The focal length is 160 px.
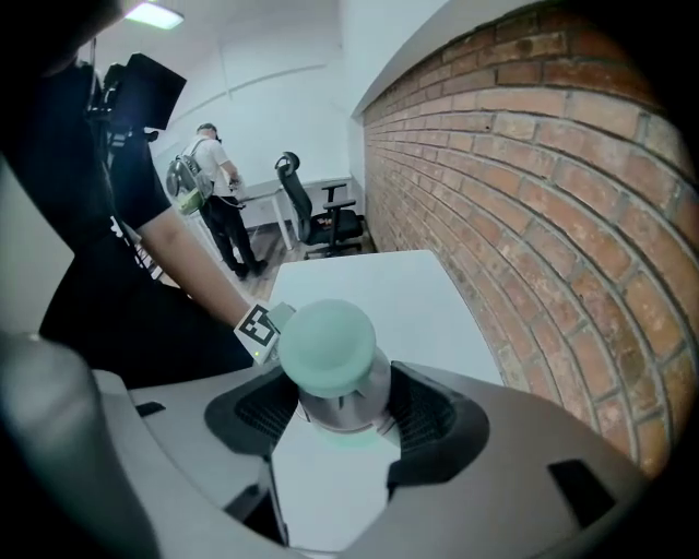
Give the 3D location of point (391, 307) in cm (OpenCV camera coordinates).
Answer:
(13.0, 6.5, 45.3)

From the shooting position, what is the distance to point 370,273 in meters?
0.552

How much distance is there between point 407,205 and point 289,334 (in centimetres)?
91.9

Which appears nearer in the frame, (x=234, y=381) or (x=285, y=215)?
(x=234, y=381)

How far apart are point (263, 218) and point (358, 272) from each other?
2589 mm

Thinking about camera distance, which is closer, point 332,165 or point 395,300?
point 395,300

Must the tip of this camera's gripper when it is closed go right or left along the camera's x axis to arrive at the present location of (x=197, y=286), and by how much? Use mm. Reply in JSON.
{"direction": "left", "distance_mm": 265}

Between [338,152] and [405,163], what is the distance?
1.550m

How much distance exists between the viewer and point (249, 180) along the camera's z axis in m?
1.939

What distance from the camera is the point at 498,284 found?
0.991 ft

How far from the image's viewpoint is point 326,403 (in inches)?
2.95

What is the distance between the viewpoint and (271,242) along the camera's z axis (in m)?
2.287

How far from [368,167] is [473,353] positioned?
2.010 metres

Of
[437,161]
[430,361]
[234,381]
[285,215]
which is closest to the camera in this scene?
[234,381]

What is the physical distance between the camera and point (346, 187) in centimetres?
172.7

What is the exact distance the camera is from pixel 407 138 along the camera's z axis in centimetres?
61.5

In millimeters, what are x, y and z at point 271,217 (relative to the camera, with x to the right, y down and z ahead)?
(-1216, -1095, 2470)

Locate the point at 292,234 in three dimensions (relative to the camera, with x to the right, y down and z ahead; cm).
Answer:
(-80.1, -75.5, 235.6)

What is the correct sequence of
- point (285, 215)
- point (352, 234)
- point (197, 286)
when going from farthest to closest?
point (285, 215) > point (352, 234) > point (197, 286)

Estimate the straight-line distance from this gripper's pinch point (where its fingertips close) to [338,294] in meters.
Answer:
0.398

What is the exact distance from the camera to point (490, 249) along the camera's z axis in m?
0.316

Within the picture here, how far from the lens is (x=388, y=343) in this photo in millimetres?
383

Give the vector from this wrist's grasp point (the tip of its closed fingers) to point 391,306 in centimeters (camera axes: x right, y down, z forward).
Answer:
(13.8, 0.9, 34.8)

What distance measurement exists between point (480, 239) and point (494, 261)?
0.236ft

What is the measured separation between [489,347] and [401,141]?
3.277 ft

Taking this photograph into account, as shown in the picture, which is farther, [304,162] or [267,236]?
[267,236]

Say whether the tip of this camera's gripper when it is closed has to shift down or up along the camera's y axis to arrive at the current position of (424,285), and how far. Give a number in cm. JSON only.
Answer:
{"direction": "up", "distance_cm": 4.9}
